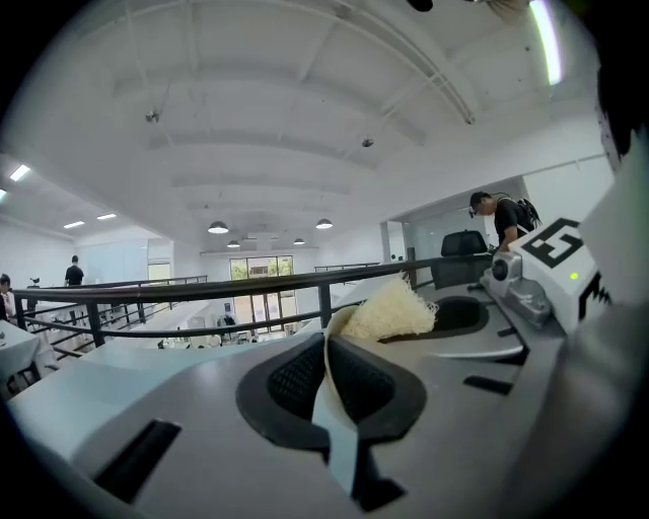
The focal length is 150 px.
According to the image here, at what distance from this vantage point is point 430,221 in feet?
14.912

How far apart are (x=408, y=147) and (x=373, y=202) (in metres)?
1.918

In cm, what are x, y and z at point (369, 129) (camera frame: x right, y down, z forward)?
(99.8, -273.9, 260.0)

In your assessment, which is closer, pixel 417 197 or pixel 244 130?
pixel 244 130

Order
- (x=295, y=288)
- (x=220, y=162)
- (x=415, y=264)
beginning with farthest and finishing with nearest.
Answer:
(x=220, y=162) > (x=415, y=264) > (x=295, y=288)

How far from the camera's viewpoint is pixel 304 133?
2.701 m

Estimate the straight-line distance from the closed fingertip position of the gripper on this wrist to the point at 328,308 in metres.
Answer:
0.804

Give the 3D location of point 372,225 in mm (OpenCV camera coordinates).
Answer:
(1654, -1070, 4854)

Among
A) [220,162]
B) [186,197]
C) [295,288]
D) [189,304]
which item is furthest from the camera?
[189,304]

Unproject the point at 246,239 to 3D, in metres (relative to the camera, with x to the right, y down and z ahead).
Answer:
(-3.349, -0.800, 6.322)

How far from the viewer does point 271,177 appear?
4.087 meters

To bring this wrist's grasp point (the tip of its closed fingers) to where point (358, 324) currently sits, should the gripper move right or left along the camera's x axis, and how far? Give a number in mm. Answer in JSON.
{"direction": "right", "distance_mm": 22}

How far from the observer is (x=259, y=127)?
7.680 feet

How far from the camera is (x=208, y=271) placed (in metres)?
5.988

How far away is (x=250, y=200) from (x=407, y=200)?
193.54 inches

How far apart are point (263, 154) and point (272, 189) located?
1.363 meters

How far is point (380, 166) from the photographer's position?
398.2cm

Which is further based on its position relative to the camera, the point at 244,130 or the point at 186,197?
the point at 186,197

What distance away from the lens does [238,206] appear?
189.05 inches

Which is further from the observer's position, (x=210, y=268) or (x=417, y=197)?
(x=210, y=268)

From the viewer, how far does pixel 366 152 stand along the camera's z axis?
339.4 cm

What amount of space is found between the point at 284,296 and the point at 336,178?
6072 mm

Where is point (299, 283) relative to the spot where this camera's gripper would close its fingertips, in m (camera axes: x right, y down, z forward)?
(-0.134, 0.087, 0.710)

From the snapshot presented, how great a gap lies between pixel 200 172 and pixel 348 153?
392.4 centimetres

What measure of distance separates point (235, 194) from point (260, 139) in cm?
224.4

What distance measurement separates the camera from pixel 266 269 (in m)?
6.632

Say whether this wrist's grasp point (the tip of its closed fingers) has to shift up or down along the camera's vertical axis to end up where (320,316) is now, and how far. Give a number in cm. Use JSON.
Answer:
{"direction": "down", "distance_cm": 29.6}
